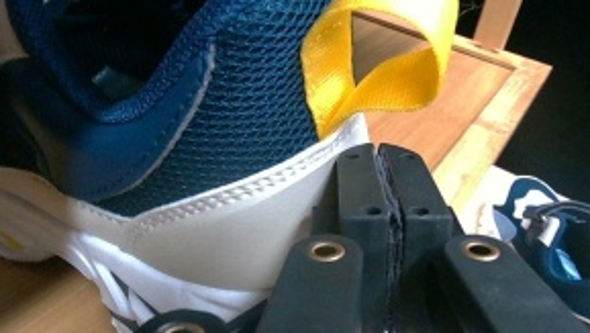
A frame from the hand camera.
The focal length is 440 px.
pixel (117, 176) camera depth (centimetres): 11.6
pixel (172, 233) vs pixel (486, 272) closest: pixel (486, 272)
pixel (266, 45) depth (centimetres): 8.9
closer to viewer pixel (405, 225) vs pixel (558, 125): pixel (405, 225)
camera range to pixel (239, 88) (centimetres): 10.2
point-to-point distance pixel (117, 176)–pixel (172, 233) (centimetres): 2.6
spatial distance pixel (266, 45) to pixel (405, 225) (centimetres): 4.4
